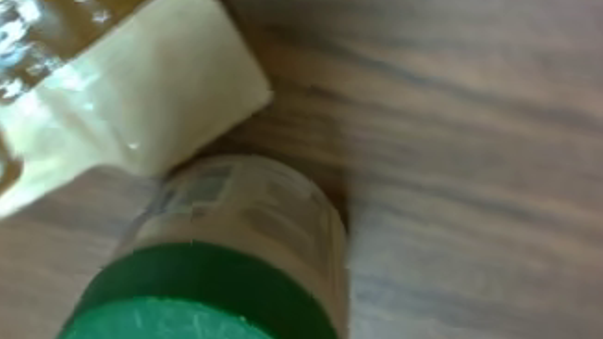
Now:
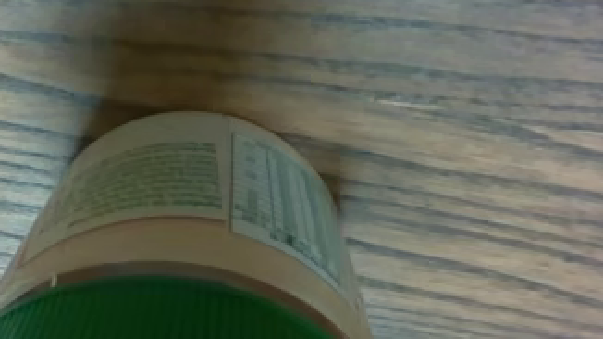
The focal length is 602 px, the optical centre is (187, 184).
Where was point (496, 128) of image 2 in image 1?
out of view
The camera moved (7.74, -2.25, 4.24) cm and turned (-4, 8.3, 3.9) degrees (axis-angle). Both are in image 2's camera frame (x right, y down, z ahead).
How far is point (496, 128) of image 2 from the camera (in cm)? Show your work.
In image 1: out of view, so can't triangulate
Depth ≈ 12.7 cm
